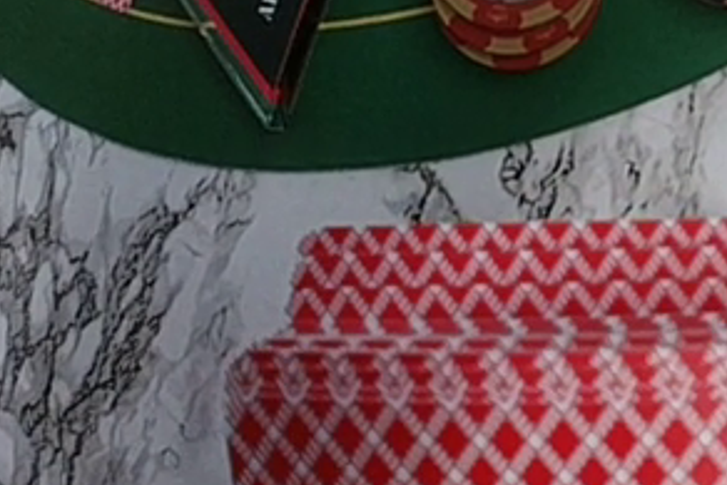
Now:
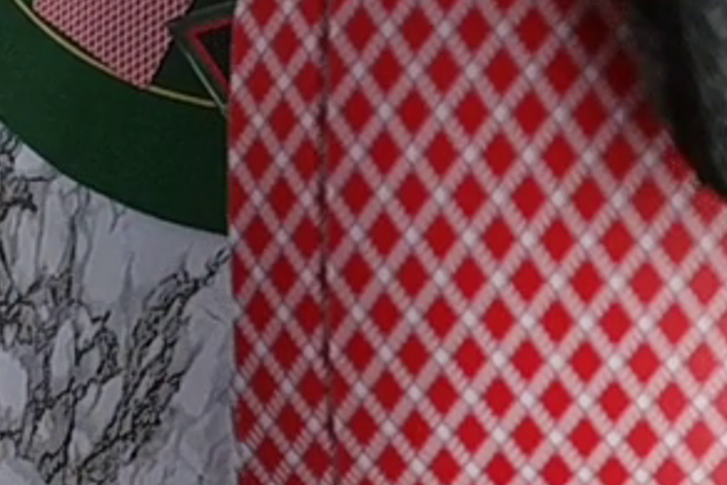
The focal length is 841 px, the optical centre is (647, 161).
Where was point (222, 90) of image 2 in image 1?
[202, 10]
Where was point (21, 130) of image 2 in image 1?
out of view
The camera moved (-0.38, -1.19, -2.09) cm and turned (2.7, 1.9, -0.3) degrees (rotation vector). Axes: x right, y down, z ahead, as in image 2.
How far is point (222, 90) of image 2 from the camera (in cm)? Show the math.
Match in image 1: (202, 10)
Lens distortion: too large to triangulate
Depth: about 21.8 cm
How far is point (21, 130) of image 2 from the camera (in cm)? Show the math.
Match in image 1: out of view, so can't triangulate
Depth: about 22.5 cm
